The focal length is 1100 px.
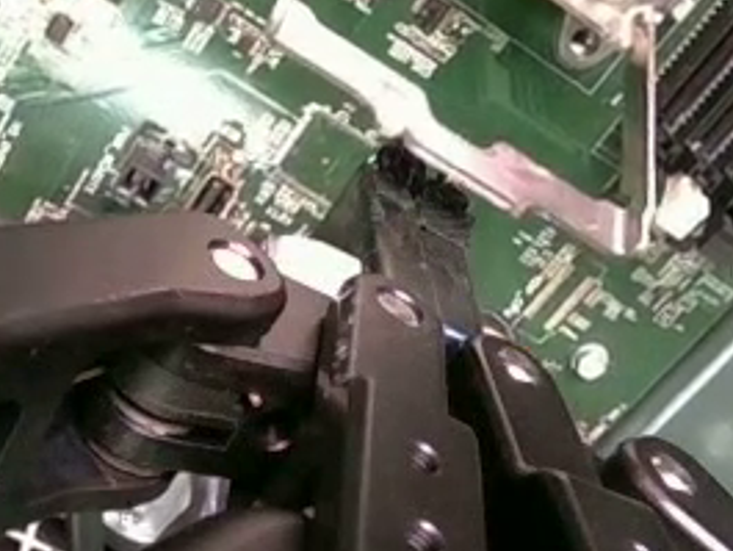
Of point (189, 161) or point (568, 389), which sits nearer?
point (189, 161)

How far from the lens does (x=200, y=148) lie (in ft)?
0.688

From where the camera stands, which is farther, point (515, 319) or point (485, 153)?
point (515, 319)

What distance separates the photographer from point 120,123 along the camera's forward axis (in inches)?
8.16

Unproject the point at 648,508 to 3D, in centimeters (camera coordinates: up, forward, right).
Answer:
(-2.2, 10.7, 2.7)

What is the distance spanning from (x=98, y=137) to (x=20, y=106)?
0.051 feet

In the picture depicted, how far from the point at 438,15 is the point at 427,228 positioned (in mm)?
58

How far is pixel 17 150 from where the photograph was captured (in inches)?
8.22

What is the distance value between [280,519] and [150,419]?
0.029 metres

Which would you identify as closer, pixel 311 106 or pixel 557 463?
pixel 557 463

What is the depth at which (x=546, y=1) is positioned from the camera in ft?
0.654

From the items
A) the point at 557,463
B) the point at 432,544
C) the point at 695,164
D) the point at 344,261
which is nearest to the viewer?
the point at 432,544

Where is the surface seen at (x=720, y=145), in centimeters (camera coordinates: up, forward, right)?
(2.5, 21.1, 6.7)

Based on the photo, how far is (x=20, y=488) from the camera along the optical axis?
0.331 ft

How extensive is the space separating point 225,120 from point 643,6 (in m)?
0.079

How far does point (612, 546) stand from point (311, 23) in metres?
0.128

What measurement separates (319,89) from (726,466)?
10.6 cm

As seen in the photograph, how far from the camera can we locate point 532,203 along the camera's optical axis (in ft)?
0.685

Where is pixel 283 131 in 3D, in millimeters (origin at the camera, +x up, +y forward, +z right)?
(27, 209, -16)

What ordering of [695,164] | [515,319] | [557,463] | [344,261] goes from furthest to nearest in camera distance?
[515,319] → [695,164] → [344,261] → [557,463]

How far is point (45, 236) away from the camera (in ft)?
0.331

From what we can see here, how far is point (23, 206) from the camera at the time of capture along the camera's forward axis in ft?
0.702

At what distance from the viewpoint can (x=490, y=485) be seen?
4.39 inches
